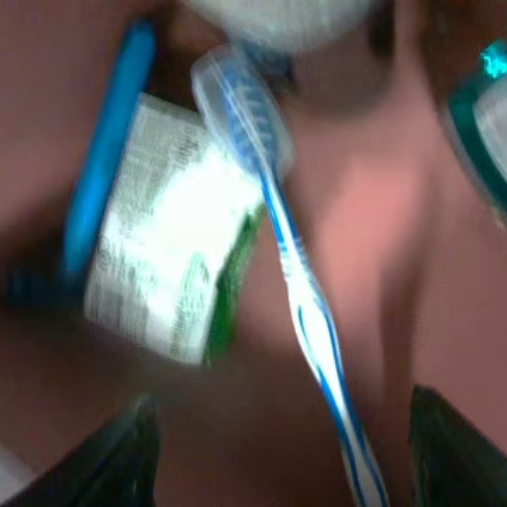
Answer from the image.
What is the current distance between the fingertips and the blue-and-white toothbrush at pixel (234, 99)? [inches] Round it. Tell me briefly. Measured at the fingertips, my distance to the blue-and-white toothbrush at pixel (234, 99) is 4 inches.
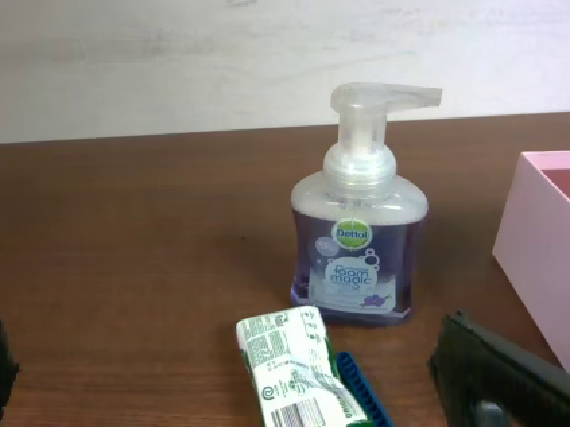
What is the current distance between the fingertips and the pump bottle at pixel (361, 209)? [inches] Round it. Tell me briefly. Measured at the fingertips, my distance to the pump bottle at pixel (361, 209) is 7 inches.
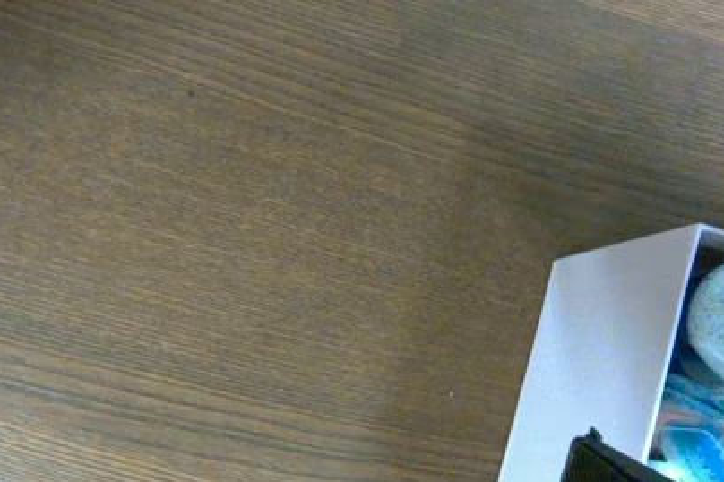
What is the current distance between the fingertips and the blue toothbrush at pixel (719, 470)? [inches] Round it. Tell me briefly. Measured at the fingertips, my distance to the blue toothbrush at pixel (719, 470) is 9 inches.
